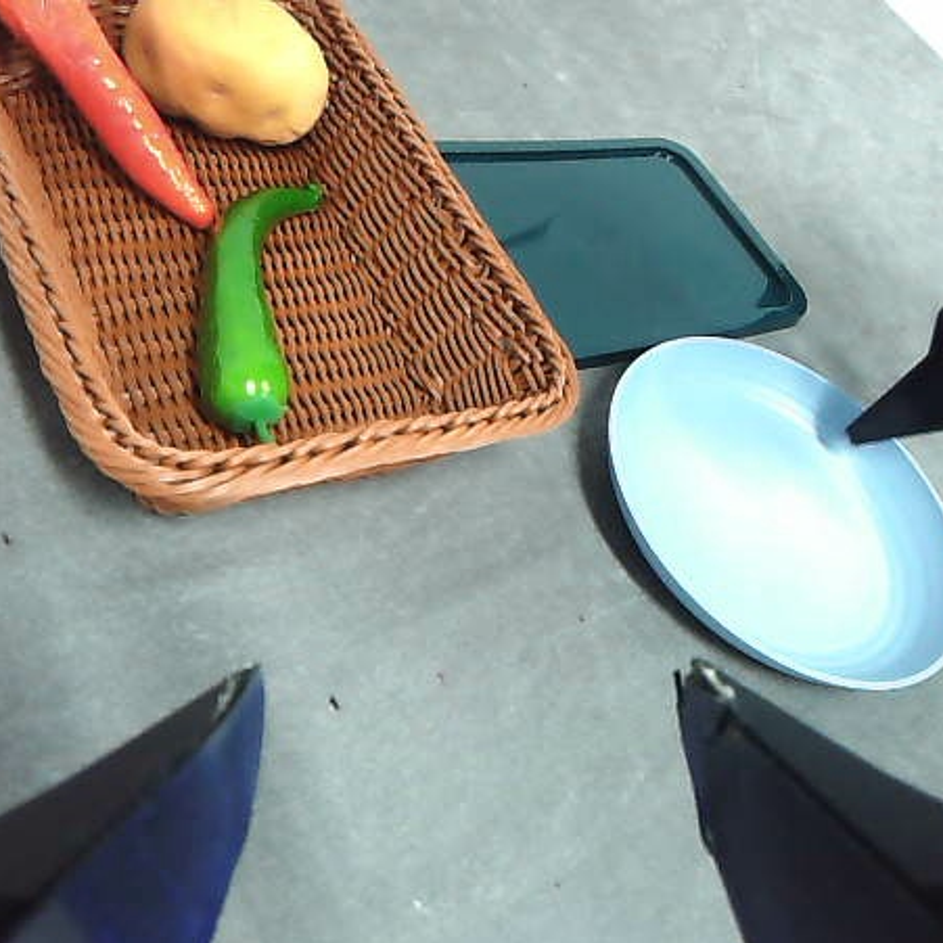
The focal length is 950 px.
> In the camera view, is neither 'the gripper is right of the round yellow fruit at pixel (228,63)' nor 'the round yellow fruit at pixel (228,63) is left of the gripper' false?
yes
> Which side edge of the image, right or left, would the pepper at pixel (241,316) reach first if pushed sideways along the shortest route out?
left
